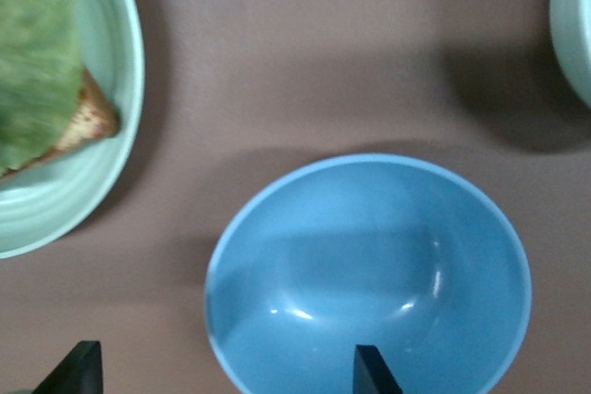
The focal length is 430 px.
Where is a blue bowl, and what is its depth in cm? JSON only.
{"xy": [382, 251], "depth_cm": 22.6}
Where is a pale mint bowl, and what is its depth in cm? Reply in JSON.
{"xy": [577, 12], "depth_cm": 16.4}
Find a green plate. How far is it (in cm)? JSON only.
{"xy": [49, 200], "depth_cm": 22.5}
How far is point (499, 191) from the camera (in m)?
0.22
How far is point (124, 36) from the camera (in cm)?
19.2
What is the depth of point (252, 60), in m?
0.21
